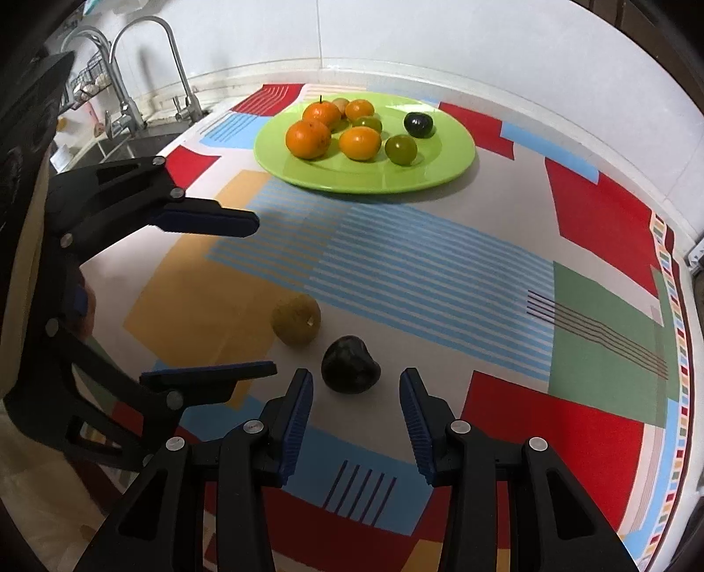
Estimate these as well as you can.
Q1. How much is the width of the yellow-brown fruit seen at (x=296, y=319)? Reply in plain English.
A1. Somewhere near 1.0 inches.

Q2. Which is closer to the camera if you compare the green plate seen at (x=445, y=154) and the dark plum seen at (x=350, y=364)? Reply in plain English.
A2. It's the dark plum.

